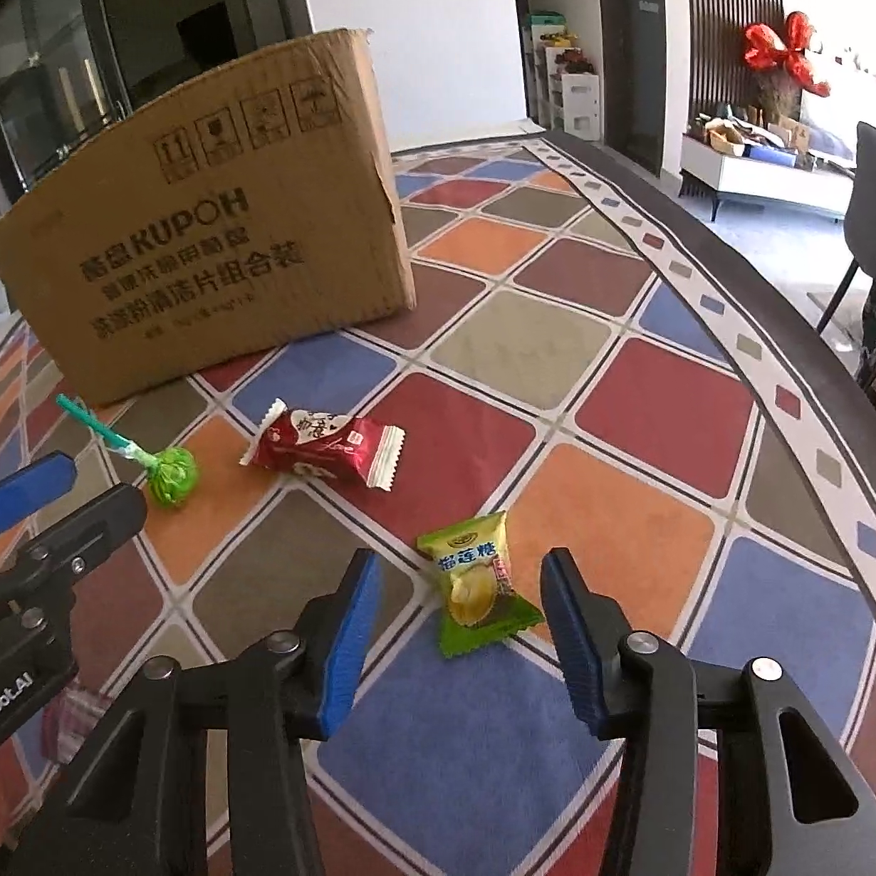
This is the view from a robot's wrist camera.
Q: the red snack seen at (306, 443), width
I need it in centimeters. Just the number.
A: 2.4
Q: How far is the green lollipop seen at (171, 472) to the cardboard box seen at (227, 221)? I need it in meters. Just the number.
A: 0.111
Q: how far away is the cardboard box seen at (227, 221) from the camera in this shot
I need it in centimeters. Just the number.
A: 15.7
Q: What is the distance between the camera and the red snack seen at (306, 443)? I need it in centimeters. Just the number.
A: 15.3
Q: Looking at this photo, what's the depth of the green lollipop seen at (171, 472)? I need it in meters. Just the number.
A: 0.153
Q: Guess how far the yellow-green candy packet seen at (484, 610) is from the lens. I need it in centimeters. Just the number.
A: 11.5
